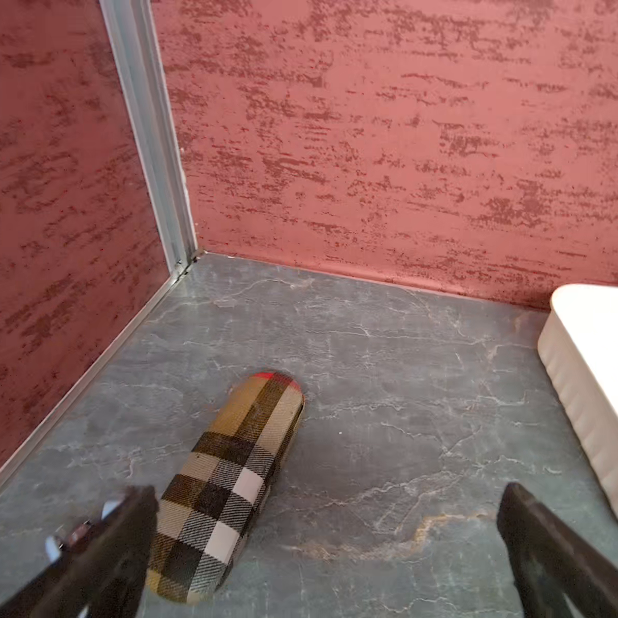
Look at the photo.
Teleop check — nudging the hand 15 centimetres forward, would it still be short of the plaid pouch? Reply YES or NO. NO
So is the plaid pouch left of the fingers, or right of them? left
